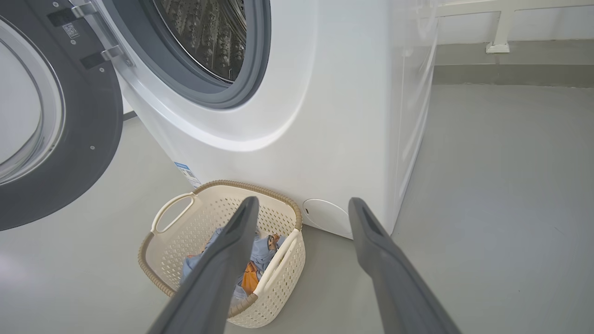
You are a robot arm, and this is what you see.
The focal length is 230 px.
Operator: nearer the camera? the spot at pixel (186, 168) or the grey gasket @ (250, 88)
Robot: grey gasket @ (250, 88)
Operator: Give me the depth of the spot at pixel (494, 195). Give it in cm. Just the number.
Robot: 47.4
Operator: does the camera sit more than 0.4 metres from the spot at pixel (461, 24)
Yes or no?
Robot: Yes
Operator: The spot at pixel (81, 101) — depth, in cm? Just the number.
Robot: 39.7
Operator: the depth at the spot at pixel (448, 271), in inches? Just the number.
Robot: 15.4
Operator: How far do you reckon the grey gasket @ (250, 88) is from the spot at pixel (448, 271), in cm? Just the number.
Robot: 44.6
